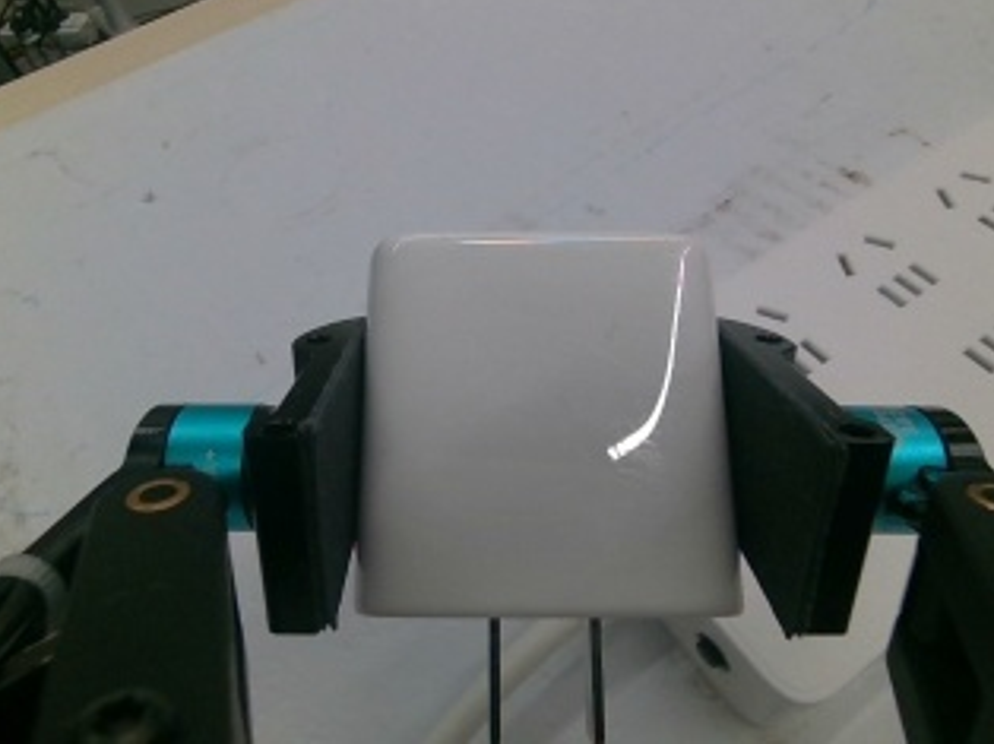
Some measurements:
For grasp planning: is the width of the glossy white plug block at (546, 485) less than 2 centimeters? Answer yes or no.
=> No.
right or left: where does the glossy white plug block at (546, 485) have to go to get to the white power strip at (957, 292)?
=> right
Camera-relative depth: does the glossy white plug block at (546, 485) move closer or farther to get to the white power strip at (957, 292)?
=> farther
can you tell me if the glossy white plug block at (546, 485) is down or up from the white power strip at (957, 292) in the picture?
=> down
